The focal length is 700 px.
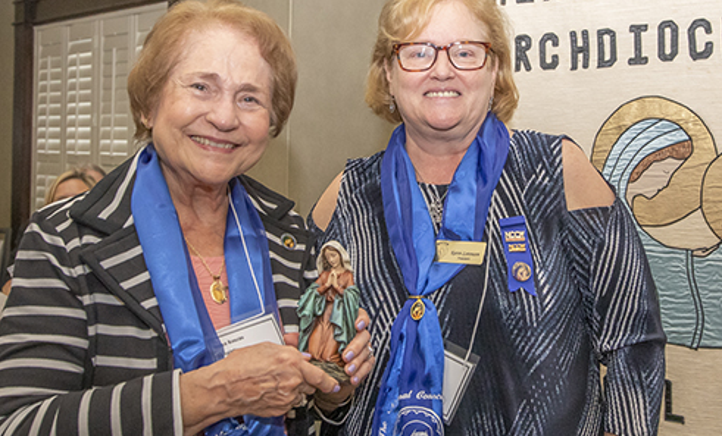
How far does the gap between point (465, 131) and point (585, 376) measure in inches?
22.2

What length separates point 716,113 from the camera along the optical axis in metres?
1.99

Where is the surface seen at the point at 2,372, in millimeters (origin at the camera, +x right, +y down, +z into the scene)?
(-517, 225, 1058)

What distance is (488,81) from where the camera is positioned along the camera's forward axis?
151 centimetres

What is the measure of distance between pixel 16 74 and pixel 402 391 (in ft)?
22.0

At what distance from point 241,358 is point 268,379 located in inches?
1.9

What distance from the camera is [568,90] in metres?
2.24

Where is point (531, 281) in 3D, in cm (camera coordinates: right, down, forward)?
(33, 12, 134)

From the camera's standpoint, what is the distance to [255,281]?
1.29 meters

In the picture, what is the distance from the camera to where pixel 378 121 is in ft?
11.7

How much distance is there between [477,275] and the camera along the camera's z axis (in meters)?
1.37

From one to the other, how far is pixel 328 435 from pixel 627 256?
2.38 ft

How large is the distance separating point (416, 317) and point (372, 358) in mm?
128

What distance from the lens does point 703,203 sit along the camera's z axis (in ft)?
6.59

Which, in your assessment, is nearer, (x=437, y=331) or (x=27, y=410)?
(x=27, y=410)

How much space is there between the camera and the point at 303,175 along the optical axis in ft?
10.8

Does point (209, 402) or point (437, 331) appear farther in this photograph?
point (437, 331)

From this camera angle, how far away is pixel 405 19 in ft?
4.95

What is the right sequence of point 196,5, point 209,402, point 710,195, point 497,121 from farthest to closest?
point 710,195, point 497,121, point 196,5, point 209,402

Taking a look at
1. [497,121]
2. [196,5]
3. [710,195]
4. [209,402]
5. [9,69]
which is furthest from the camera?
[9,69]

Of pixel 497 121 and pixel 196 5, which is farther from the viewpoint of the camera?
pixel 497 121

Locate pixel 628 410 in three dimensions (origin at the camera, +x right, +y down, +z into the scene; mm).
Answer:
(521, 375, 1312)

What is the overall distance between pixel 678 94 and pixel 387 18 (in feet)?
3.33
